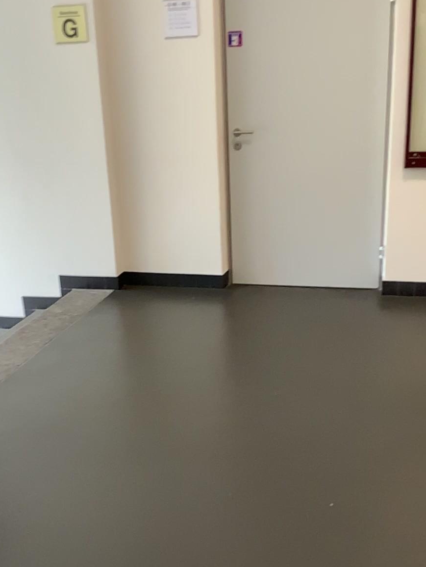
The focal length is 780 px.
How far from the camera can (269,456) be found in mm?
3058

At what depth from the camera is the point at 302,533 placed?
2.55 m

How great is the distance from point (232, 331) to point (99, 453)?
1.44 meters

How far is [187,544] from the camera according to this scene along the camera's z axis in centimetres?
251

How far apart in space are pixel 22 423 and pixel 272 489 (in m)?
1.23

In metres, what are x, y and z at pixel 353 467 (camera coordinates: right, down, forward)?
(0.54, 0.70, 2.95)

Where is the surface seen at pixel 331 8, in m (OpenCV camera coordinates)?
(0.69, -1.60, 4.66)

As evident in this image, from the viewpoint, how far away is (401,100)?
4.57 meters

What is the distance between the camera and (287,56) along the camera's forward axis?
4.81 m

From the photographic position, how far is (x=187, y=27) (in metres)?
4.77

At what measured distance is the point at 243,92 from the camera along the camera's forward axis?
16.2ft

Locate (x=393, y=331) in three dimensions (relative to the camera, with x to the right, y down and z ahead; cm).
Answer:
(99, 27, 428)

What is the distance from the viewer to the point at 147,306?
490 cm

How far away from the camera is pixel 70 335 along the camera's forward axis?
445cm
